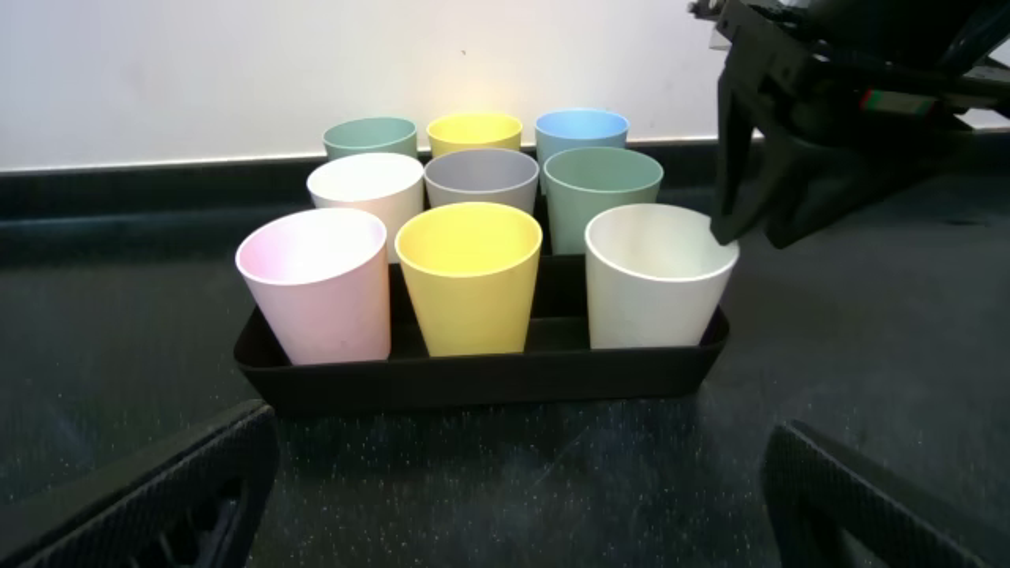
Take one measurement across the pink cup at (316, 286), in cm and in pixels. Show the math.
True span ≈ 6.8 cm
Opposite edges: (249, 289), (386, 283)
Span in the image = √((386 - 249)² + (289 - 283)²) = 137 px
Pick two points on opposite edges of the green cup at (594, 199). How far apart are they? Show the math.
True span ≈ 7.0 cm
Opposite edges: (549, 203), (656, 194)
Span in the image = √((656 - 549)² + (203 - 194)²) = 107 px
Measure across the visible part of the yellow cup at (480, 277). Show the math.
True span ≈ 6.7 cm
Opposite edges: (406, 281), (535, 275)
Span in the image = √((535 - 406)² + (281 - 275)²) = 129 px
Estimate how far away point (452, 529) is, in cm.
23.0
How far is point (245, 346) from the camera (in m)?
0.279
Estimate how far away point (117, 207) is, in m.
0.510
